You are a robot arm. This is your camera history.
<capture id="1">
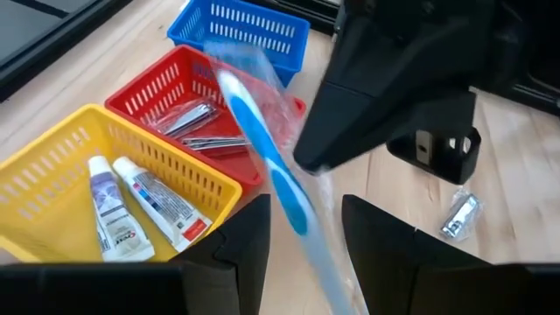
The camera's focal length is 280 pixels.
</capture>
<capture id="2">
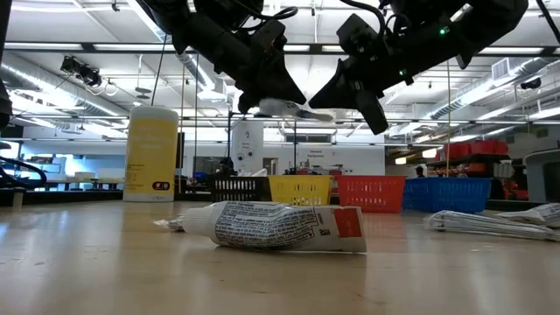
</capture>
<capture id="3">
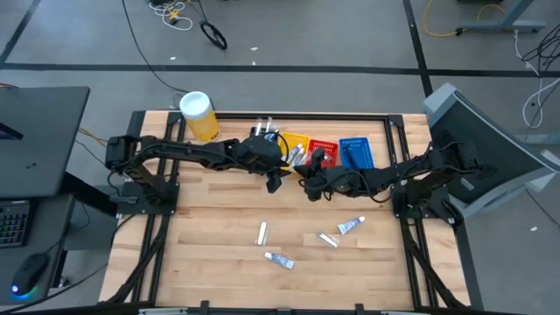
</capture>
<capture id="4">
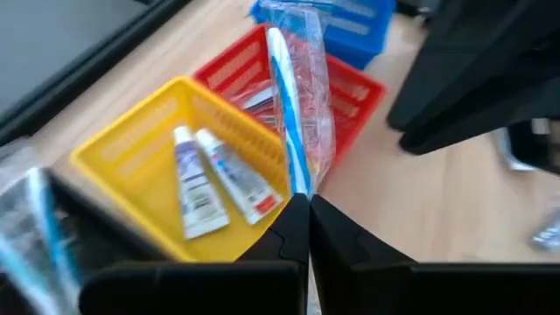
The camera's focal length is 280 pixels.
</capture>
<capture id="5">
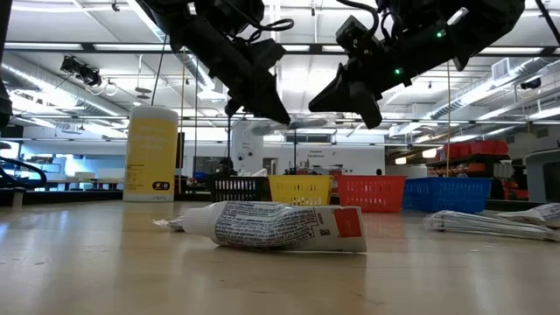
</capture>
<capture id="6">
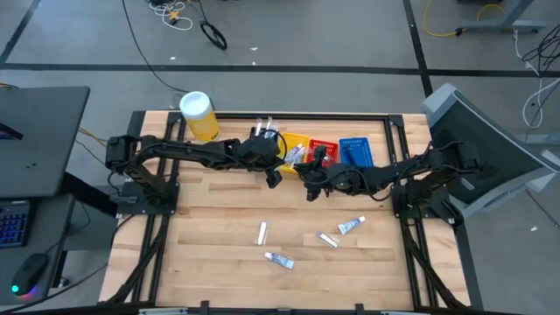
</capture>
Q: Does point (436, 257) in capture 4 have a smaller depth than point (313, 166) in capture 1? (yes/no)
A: no
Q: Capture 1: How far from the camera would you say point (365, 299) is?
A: 86 millimetres
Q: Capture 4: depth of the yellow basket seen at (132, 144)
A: 242 millimetres
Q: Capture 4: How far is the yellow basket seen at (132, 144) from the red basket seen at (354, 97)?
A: 217 millimetres
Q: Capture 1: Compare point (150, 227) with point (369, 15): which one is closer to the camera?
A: point (369, 15)
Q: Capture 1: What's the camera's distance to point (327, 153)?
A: 111 millimetres
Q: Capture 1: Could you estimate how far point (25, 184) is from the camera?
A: 212 millimetres
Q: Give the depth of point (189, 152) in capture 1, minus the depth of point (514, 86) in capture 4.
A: 125 millimetres
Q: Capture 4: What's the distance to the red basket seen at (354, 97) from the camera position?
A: 295 millimetres
